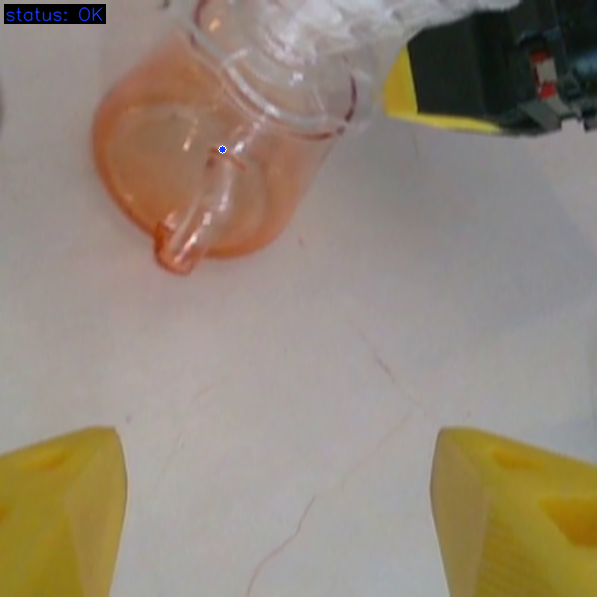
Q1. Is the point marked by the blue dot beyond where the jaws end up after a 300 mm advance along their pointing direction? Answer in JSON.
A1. {"value": false}

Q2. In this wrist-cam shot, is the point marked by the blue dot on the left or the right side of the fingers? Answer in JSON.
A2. {"value": "left"}

